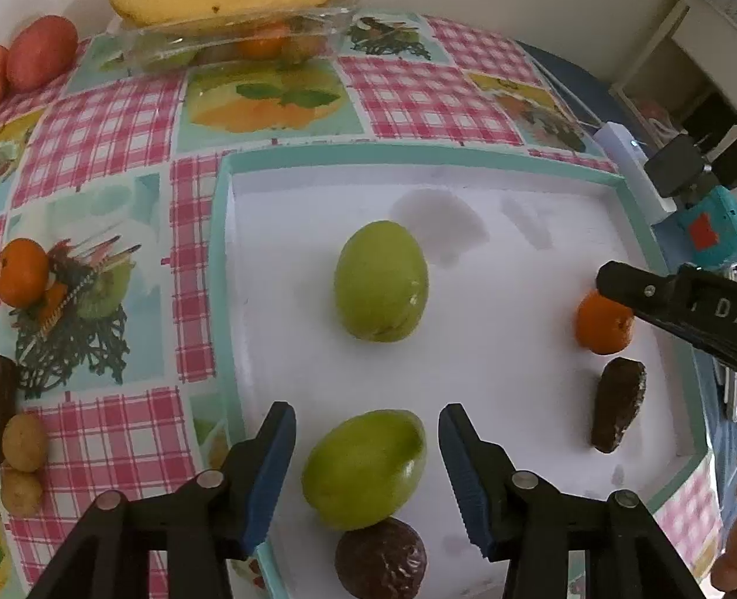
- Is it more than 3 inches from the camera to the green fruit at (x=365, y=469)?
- Yes.
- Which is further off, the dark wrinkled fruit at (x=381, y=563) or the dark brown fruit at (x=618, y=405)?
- The dark brown fruit.
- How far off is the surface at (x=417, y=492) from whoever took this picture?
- About 5.5 inches.
